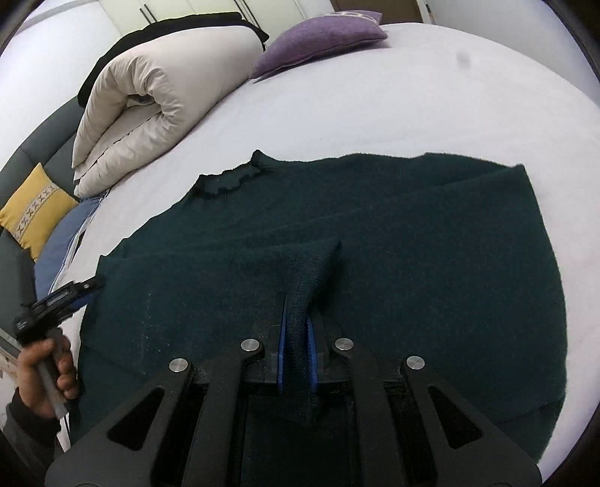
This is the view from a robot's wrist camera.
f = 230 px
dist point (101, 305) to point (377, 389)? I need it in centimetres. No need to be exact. The distance is about 33 cm.
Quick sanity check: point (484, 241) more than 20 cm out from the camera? no
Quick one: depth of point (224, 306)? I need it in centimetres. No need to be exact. Around 16 cm.
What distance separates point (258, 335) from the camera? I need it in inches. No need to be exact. Depth: 4 in.
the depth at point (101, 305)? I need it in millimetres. It's about 221 mm away.
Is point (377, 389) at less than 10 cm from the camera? yes
